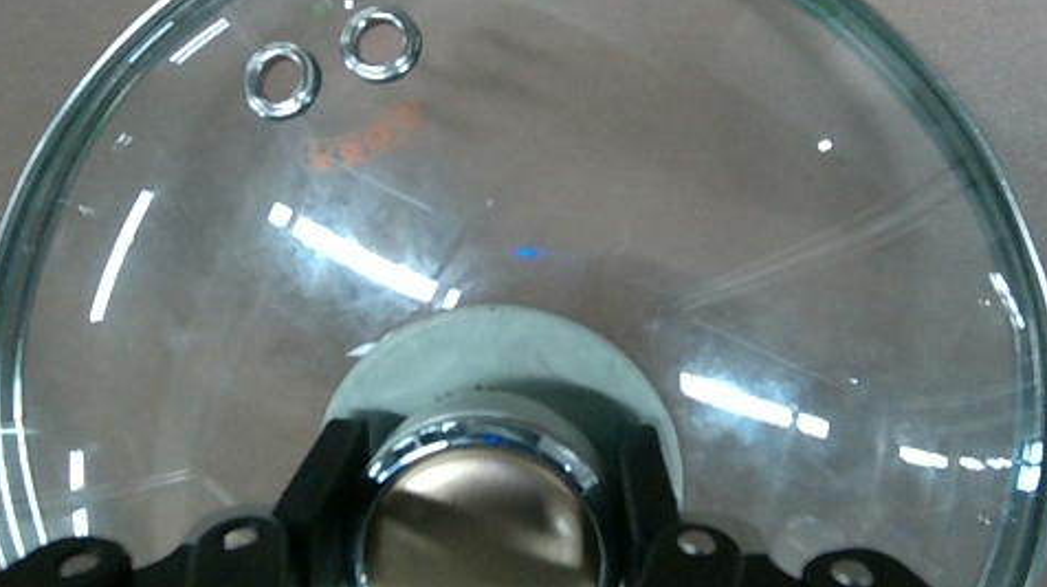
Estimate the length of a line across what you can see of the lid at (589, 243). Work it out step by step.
Real size ≈ 23.9 cm
Edge pixels: (13, 199), (1042, 278)
Size in pixels = √((1042 − 13)² + (278 − 199)²) = 1032 px
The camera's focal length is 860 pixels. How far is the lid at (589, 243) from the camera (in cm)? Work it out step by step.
Depth = focal length × real size ÷ size in pixels = 860 × 23.9 ÷ 1032 = 19.9 cm
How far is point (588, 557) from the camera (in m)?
0.13
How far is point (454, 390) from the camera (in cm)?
15.1
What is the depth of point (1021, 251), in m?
0.21
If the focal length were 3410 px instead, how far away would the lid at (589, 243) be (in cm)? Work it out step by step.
Depth = focal length × real size ÷ size in pixels = 3410 × 23.9 ÷ 1032 = 79.0 cm
